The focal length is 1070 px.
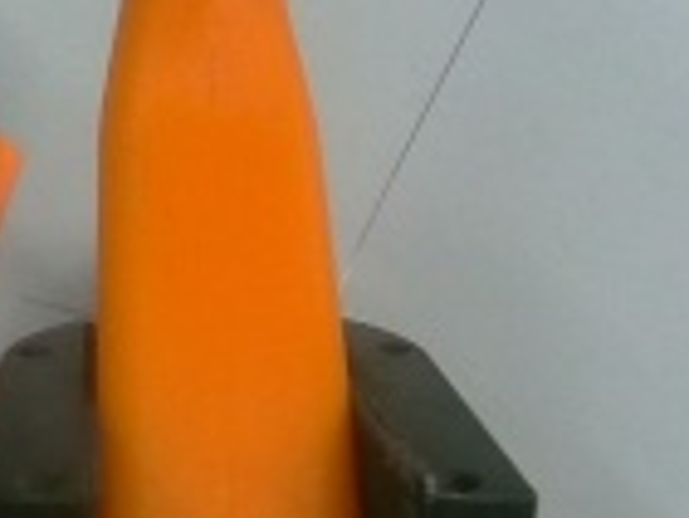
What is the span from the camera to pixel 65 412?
0.286ft

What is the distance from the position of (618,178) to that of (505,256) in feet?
0.09

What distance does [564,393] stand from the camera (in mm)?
177

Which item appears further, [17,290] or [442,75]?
[442,75]

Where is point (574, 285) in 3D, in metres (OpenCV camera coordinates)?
(0.036, 0.005, 0.187)

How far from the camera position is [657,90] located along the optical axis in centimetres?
21.1

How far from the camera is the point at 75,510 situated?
7.3 centimetres

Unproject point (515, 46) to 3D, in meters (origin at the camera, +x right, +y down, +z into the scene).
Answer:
(0.030, -0.038, 0.210)

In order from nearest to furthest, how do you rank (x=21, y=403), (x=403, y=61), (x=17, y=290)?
(x=21, y=403) → (x=17, y=290) → (x=403, y=61)

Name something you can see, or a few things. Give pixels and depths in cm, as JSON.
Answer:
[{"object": "orange handle", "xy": [227, 500], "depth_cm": 8.5}]

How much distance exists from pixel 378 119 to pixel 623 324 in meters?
0.05

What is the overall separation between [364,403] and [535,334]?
9.4 centimetres

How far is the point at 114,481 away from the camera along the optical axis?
85mm

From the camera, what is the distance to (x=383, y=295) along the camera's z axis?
178 millimetres

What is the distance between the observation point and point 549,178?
19.7 centimetres

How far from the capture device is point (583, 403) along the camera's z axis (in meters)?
0.18

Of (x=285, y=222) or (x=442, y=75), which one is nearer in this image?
(x=285, y=222)

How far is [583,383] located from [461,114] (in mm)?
53
